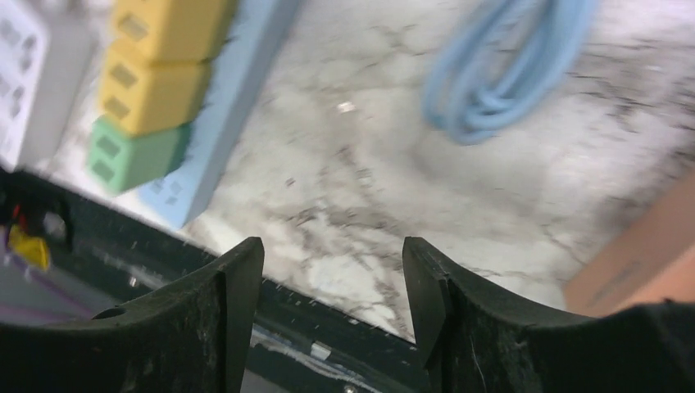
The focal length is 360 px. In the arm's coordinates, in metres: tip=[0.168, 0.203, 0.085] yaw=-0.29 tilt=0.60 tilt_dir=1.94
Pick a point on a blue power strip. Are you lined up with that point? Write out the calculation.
Blue power strip: at (177, 194)
Going straight down, the gripper lands at: (386, 182)
Gap right in the image: about -0.140 m
Gap up in the image: about -0.019 m
Image right, in the arm's axes = (cos(yaw), sin(yaw)) = (cos(-0.29), sin(-0.29)) = (0.958, -0.286)
Image up, in the arm's axes = (-sin(yaw), cos(yaw)) = (0.286, 0.958)
Move = gap right * image right + gap up * image up = -0.140 * (0.958, -0.286) + (-0.019) * (0.286, 0.958) = (-0.140, 0.022) m
New position = tip + move = (0.168, 0.203) + (-0.140, 0.022) = (0.028, 0.225) m
Length of the move = sqrt((-0.140)^2 + 0.022^2) = 0.142 m
Lined up (within 0.02 m)? 0.142 >= 0.02, so no
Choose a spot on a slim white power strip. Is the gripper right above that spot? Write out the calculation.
Slim white power strip: at (47, 40)
Going straight down, the gripper lands at: (386, 182)
Gap right in the image: about -0.220 m
Gap up in the image: about 0.079 m
Image right, in the arm's axes = (cos(yaw), sin(yaw)) = (cos(-0.29), sin(-0.29)) = (0.958, -0.286)
Image up, in the arm's axes = (-sin(yaw), cos(yaw)) = (0.286, 0.958)
Move = gap right * image right + gap up * image up = -0.220 * (0.958, -0.286) + 0.079 * (0.286, 0.958) = (-0.188, 0.139) m
New position = tip + move = (0.168, 0.203) + (-0.188, 0.139) = (-0.020, 0.342) m
Length of the move = sqrt((-0.188)^2 + 0.139^2) = 0.234 m
Lined up (within 0.02 m)? 0.234 >= 0.02, so no
